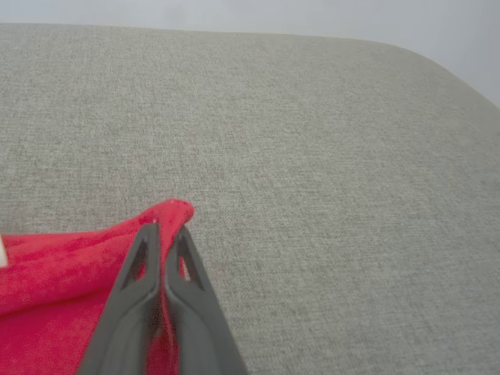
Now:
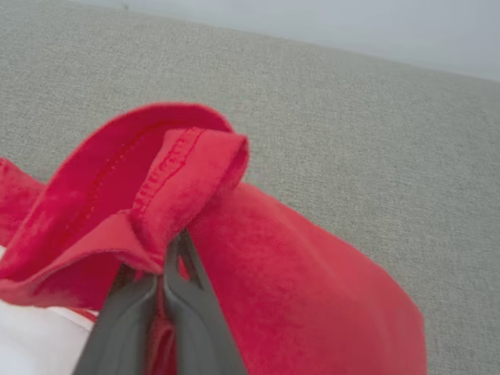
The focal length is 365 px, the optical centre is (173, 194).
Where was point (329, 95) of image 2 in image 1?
[83, 47]
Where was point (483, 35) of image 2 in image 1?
[275, 11]
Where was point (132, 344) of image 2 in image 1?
on the gripper
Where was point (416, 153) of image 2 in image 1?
[182, 77]
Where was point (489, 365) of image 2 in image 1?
[287, 275]
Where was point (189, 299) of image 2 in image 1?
on the gripper
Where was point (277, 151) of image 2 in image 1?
out of view
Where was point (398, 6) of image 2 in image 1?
out of view
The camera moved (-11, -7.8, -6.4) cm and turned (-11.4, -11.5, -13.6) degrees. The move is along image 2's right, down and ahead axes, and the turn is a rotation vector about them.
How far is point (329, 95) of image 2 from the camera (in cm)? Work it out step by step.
Same point in image 1: (83, 47)
Lens distortion: small
Without the rotation = (83, 47) rotated by (11.4, 11.5, 13.6) degrees = (201, -52)
Parallax in y = -52 - 95 = -147 px
Pixels from centre = -52 - 194 = -246 px
Depth = (focal length * move down - pixels from centre * move ahead) / parallax = (365 * (-7.8) - (-246) * (-6.4)) / (-147) = (-2847 - 1574.4) / (-147) = -4421.4 / (-147) = 30.1 cm
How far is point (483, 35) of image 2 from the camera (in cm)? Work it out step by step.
Same point in image 1: (275, 11)
Lens distortion: too large to triangulate
Depth: about 45.2 cm
